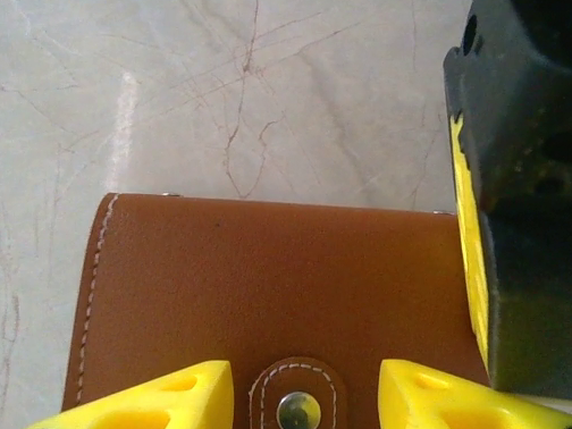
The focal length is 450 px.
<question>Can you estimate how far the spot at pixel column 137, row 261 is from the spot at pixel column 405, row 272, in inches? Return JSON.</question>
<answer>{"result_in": 2.3}</answer>
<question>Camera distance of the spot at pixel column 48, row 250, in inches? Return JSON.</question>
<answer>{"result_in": 5.2}</answer>
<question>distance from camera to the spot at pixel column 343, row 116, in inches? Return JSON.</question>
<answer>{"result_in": 5.3}</answer>
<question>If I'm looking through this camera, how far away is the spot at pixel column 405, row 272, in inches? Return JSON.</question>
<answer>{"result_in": 3.9}</answer>
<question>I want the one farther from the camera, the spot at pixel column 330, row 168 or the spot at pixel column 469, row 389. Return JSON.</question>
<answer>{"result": "spot at pixel column 330, row 168"}</answer>
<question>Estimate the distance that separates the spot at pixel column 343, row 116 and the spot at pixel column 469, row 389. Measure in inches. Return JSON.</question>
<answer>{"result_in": 3.4}</answer>
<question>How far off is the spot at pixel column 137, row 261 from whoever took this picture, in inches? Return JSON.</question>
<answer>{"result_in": 3.7}</answer>
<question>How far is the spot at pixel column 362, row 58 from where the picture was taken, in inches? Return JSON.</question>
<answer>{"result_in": 5.4}</answer>
